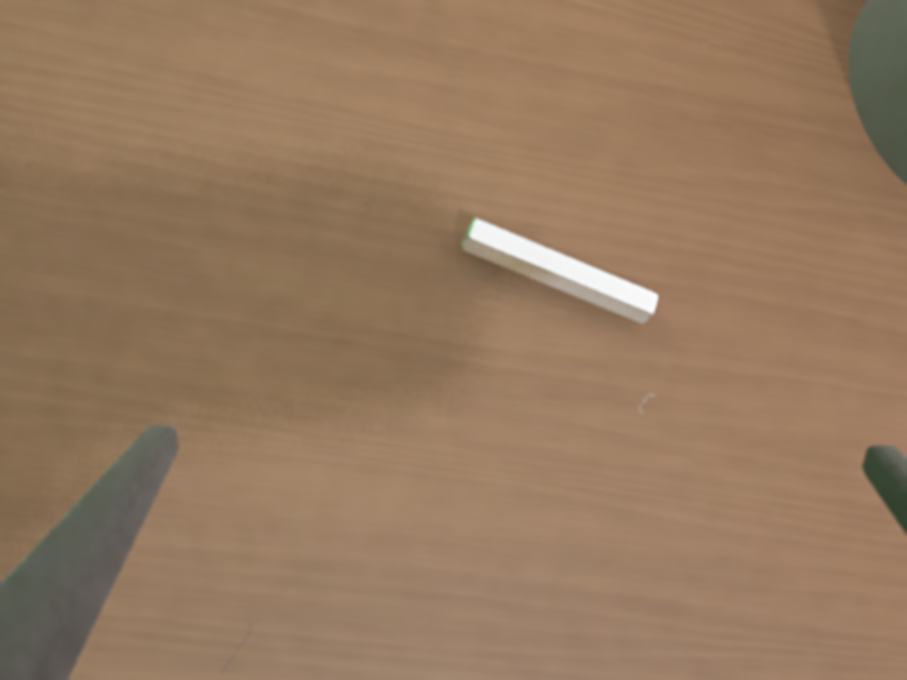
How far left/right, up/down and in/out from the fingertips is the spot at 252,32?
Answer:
left 5.4 cm, up 4.2 cm, forward 10.4 cm
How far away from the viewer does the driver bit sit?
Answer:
~19.4 cm
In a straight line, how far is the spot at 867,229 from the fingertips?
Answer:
~15.0 cm
